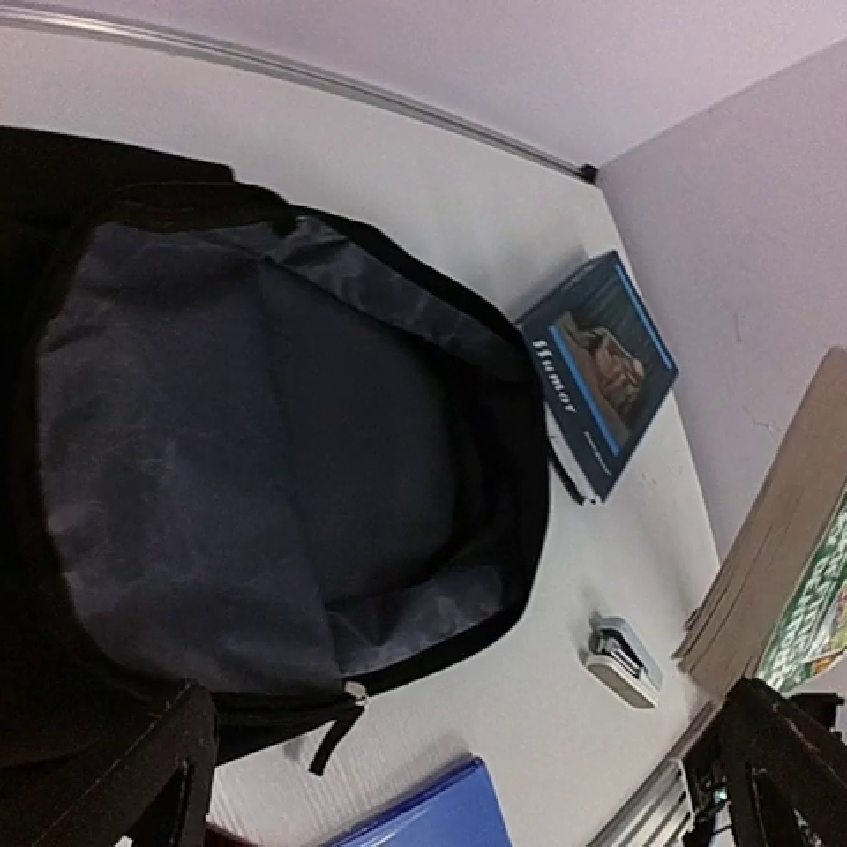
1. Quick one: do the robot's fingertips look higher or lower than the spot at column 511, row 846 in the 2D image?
higher
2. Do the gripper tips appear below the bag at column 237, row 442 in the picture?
yes
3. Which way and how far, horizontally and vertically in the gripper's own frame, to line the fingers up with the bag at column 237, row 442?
0.108 meters to the left, 0.034 meters down
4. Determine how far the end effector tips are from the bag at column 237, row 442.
0.197 meters
